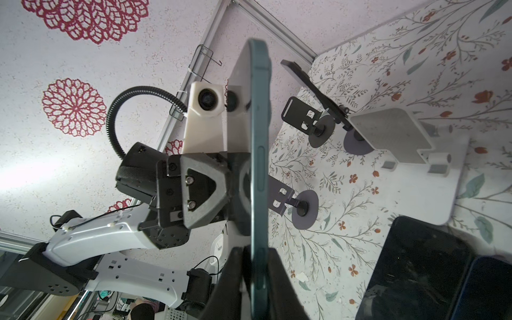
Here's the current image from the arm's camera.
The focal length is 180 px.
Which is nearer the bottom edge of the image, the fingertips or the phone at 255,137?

The fingertips.

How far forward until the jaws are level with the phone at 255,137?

0.6 cm forward.

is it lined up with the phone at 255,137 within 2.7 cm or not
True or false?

false

